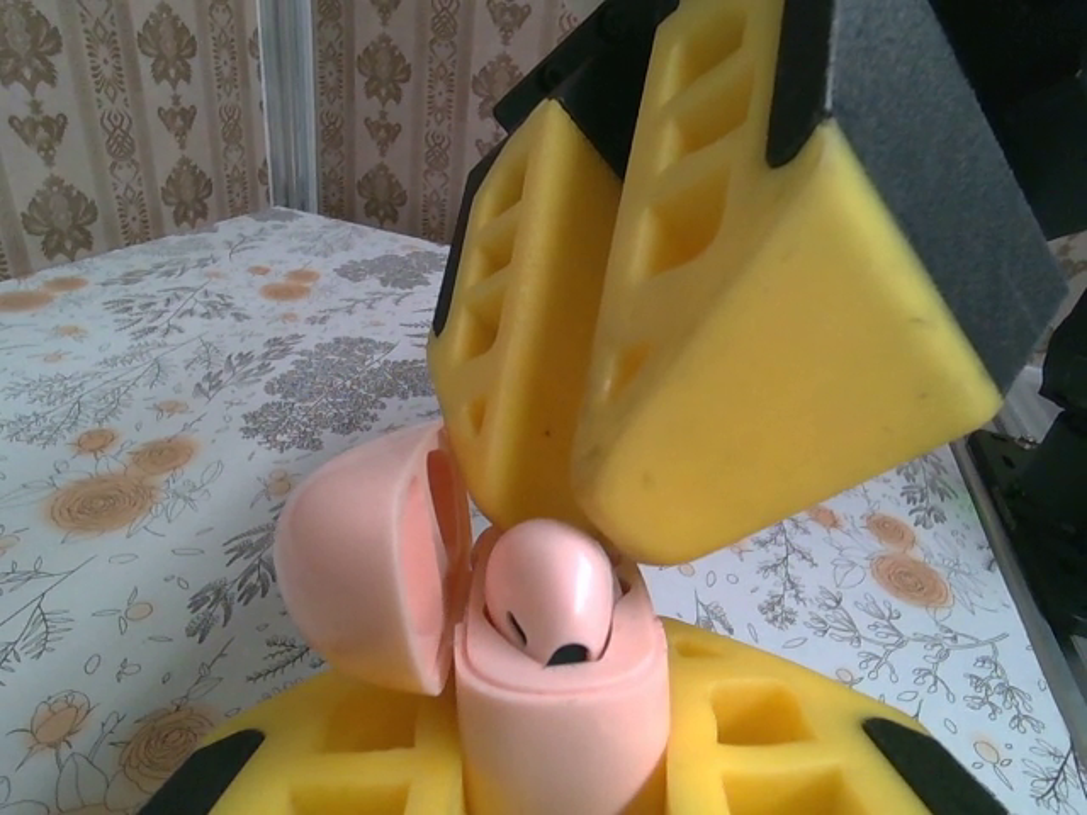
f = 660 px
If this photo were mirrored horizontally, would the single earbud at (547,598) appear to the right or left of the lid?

left

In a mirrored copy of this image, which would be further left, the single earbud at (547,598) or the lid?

the single earbud

